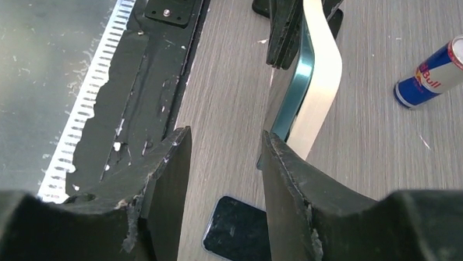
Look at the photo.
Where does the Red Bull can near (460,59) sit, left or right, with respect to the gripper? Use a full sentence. In this image, the Red Bull can near (460,59) sits on the gripper's right.
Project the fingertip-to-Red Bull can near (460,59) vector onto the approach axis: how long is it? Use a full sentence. Along where the gripper points, the separation between its tips and the Red Bull can near (460,59) is 22.2cm.
